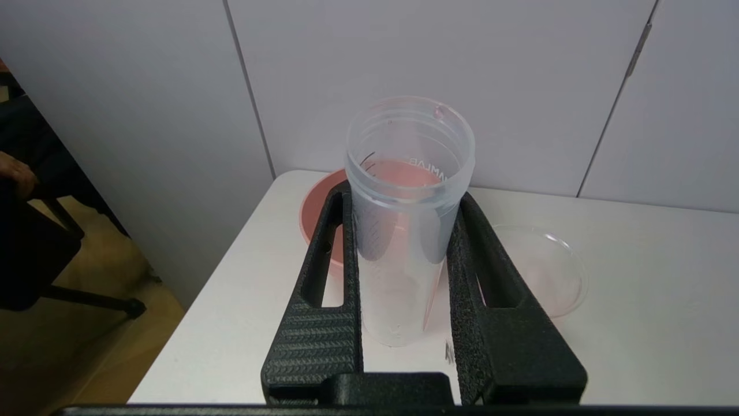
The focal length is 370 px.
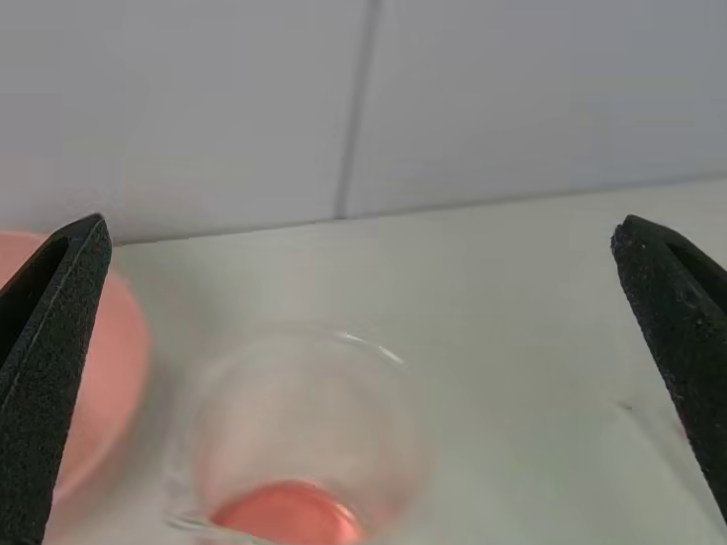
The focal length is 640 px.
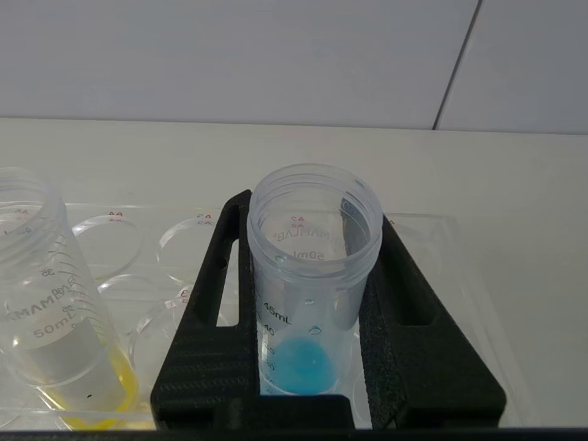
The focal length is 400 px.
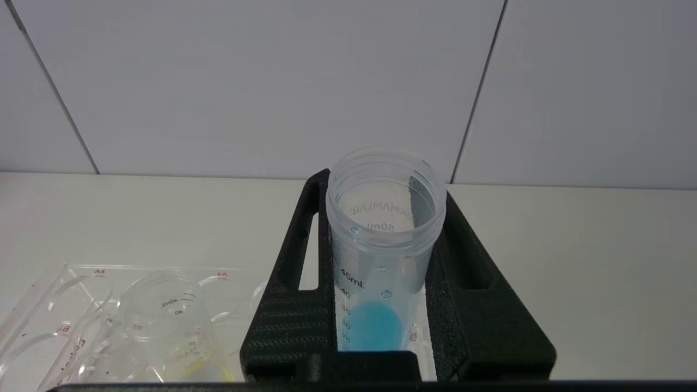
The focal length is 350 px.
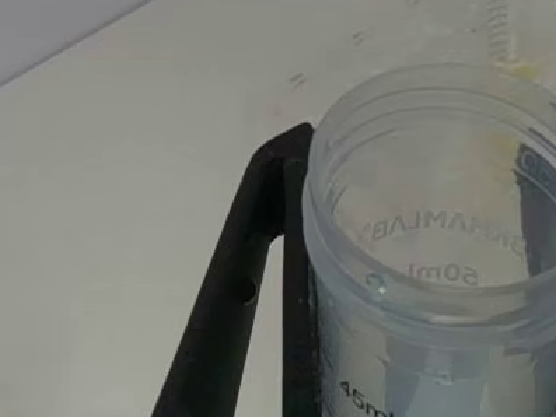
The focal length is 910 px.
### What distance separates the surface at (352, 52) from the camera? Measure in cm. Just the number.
49.5

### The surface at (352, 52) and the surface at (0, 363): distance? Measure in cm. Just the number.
24.3

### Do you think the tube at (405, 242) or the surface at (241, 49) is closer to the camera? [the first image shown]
tube at (405, 242)

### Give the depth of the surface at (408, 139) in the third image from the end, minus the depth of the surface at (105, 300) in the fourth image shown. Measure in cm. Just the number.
6.2

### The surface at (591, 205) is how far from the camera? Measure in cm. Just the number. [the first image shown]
43.8

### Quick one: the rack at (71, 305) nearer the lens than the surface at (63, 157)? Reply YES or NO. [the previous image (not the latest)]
YES

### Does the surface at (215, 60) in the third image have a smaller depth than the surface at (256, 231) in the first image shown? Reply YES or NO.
YES

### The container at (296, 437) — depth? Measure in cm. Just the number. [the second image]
31.2

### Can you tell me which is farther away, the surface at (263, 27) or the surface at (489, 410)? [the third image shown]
surface at (263, 27)

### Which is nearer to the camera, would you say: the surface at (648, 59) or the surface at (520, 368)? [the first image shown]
surface at (520, 368)

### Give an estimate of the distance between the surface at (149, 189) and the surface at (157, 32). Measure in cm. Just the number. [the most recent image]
12.3

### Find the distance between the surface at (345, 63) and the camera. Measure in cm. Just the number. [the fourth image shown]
31.4

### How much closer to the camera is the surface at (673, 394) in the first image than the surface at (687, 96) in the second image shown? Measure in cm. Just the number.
18.6

